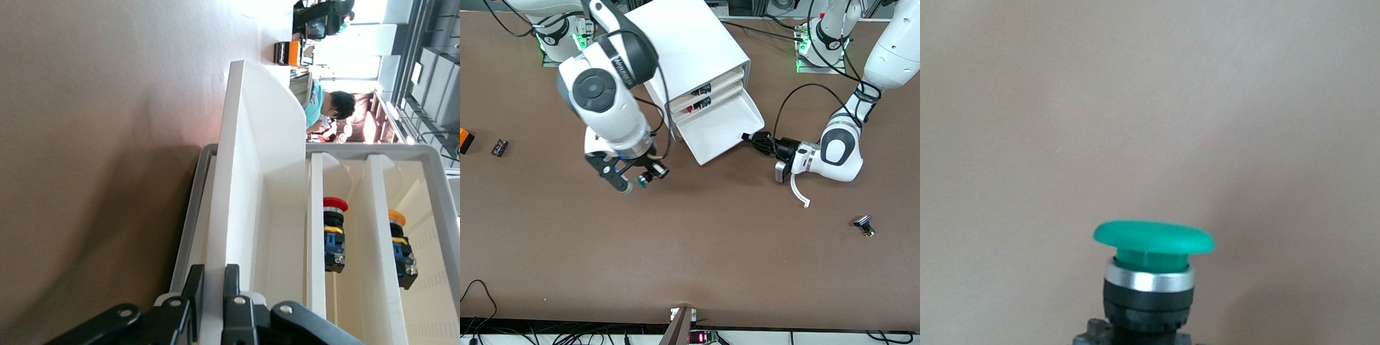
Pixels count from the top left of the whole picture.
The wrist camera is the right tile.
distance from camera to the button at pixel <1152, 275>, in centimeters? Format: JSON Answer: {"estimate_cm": 13.9}
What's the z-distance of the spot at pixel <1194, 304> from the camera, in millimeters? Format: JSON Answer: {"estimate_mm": 446}
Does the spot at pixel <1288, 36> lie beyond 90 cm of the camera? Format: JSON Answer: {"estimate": false}
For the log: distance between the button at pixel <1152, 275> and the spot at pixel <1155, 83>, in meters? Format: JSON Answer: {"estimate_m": 0.306}
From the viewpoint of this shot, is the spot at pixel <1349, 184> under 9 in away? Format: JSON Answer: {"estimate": false}
